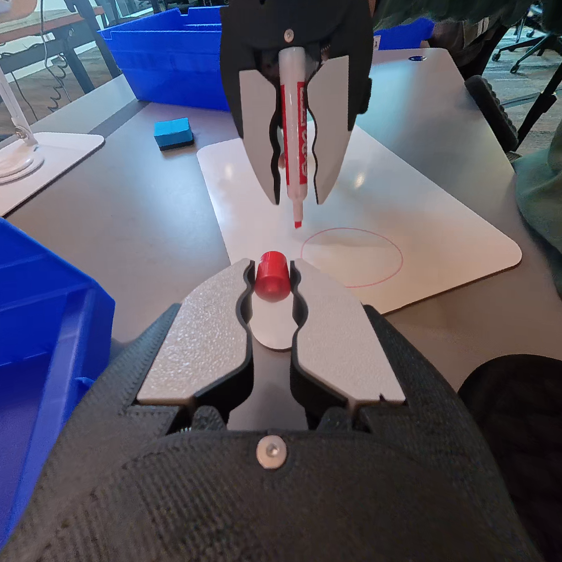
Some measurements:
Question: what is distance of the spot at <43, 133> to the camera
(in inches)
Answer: 16.4 in

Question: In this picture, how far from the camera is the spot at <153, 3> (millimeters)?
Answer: 2401 mm

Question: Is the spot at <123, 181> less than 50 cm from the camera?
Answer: yep

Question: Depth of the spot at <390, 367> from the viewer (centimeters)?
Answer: 7.3 cm

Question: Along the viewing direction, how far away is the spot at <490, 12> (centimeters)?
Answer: 24.2 cm

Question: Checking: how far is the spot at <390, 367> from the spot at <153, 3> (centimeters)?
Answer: 381.1 cm

